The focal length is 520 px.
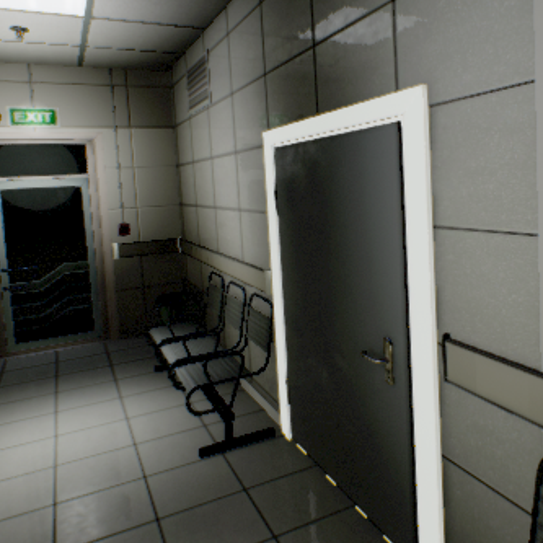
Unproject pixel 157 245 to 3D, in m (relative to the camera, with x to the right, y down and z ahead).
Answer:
(-1.37, -0.37, 6.91)

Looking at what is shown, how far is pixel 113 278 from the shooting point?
6822 mm

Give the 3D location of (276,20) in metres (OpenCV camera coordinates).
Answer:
(0.04, -1.65, 3.31)

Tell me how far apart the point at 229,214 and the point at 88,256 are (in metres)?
2.71

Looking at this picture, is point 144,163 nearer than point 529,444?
No

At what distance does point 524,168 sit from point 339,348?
162 centimetres

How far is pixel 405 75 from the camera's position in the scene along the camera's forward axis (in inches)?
82.3

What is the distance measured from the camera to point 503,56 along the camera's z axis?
157cm

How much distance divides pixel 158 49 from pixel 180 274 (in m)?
2.82

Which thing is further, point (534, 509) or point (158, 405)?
point (158, 405)

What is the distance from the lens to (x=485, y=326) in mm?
1849

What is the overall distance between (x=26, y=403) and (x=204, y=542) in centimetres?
286

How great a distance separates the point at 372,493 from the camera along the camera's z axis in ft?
9.14

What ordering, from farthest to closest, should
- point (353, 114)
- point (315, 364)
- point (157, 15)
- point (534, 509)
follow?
1. point (157, 15)
2. point (315, 364)
3. point (353, 114)
4. point (534, 509)

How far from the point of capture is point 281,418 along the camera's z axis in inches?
158

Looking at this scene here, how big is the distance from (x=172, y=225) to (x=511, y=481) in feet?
18.8

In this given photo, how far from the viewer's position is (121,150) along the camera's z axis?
6652 mm

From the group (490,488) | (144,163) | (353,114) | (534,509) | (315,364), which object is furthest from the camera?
(144,163)

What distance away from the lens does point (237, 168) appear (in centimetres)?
447

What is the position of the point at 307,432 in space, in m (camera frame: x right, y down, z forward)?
(0.27, 1.04, 3.56)

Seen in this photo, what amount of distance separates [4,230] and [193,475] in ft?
13.9

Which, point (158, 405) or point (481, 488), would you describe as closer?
point (481, 488)

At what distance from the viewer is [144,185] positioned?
6.80m
